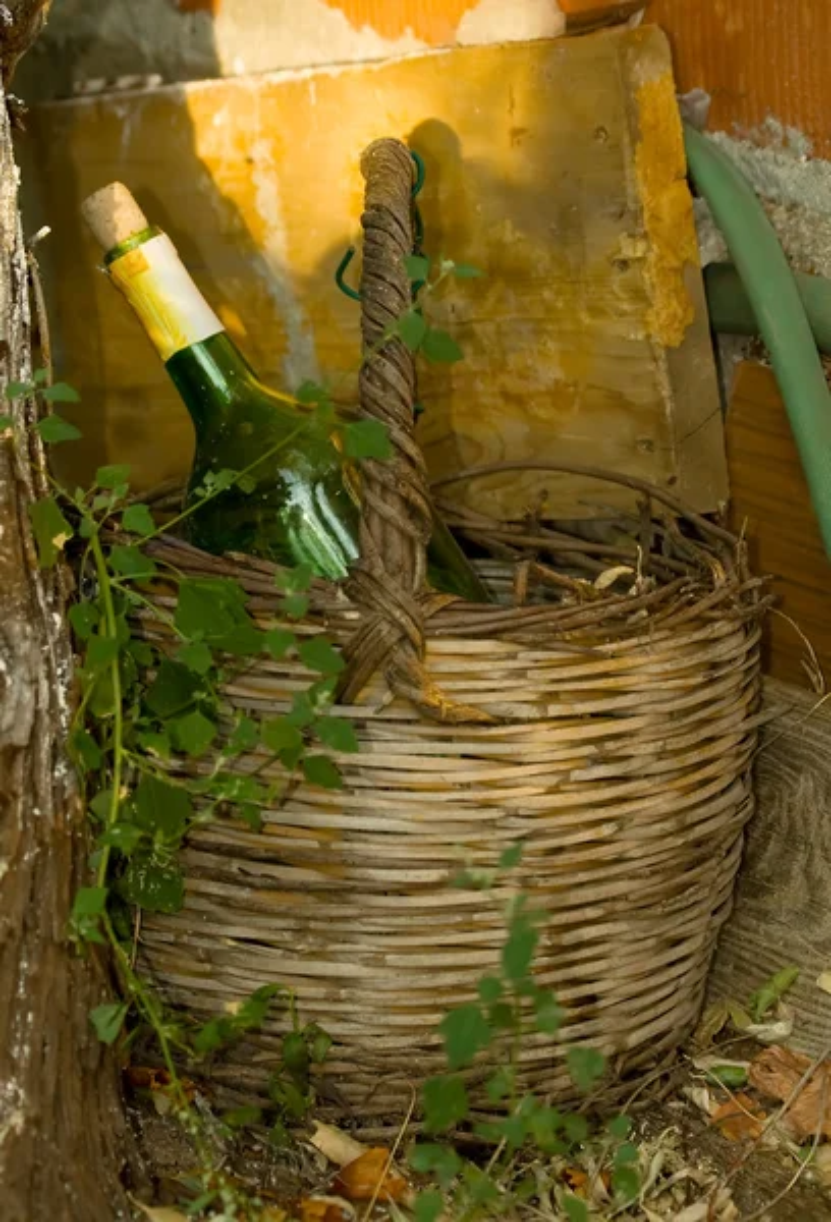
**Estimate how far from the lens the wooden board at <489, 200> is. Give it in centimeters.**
117.7 centimetres

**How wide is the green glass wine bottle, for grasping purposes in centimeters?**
6.6 centimetres

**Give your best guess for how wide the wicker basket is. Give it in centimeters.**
26.2 centimetres

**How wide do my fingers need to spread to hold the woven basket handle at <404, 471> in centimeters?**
2.3 centimetres

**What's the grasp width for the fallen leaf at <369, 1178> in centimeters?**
2.9 centimetres

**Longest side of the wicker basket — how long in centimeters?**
40.6 centimetres

